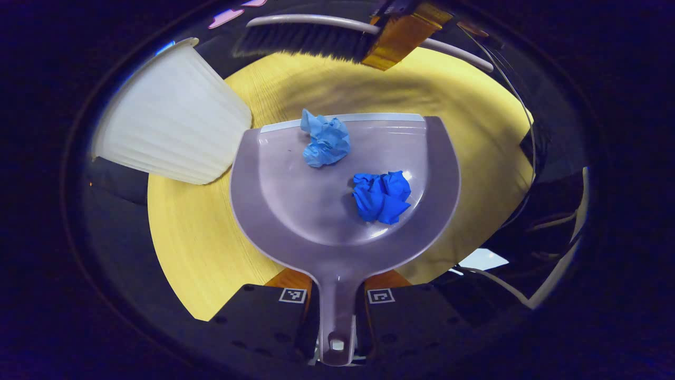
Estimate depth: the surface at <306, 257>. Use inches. It's 4.7 in away.
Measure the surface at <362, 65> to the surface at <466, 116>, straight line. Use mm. Around 224 mm, point to point.
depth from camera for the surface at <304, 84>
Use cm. Roughly 24.6 cm from the viewpoint.
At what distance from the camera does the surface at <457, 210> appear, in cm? The camera is 16.4 cm from the surface at <457, 210>.
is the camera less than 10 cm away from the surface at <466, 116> No
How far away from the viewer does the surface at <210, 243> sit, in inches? Approximately 8.1 in.
